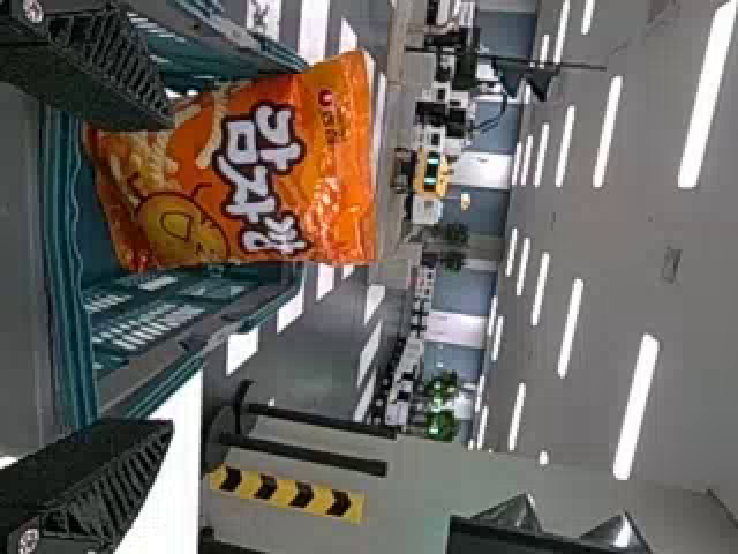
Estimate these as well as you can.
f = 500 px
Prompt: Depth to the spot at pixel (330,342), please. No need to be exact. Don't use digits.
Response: four hundred ninety-six centimetres

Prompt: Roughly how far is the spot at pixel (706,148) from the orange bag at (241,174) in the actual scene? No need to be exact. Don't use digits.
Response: four hundred one centimetres

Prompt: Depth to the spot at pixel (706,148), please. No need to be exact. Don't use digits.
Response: three hundred forty-six centimetres

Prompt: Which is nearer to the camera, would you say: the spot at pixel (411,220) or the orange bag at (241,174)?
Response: the orange bag at (241,174)

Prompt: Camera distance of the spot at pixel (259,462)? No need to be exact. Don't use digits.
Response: two hundred sixty-one centimetres

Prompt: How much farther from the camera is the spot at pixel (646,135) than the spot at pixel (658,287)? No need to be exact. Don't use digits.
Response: sixty-eight centimetres

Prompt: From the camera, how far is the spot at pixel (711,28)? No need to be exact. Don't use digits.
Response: three hundred sixty-one centimetres

